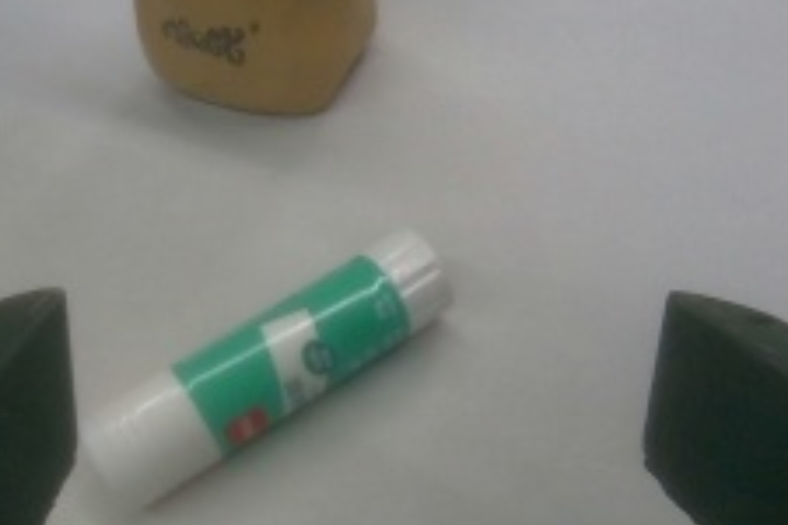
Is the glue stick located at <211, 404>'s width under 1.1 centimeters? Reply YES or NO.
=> NO
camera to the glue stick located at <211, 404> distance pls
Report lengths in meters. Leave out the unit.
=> 0.18
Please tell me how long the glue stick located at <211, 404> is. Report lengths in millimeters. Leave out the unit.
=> 97
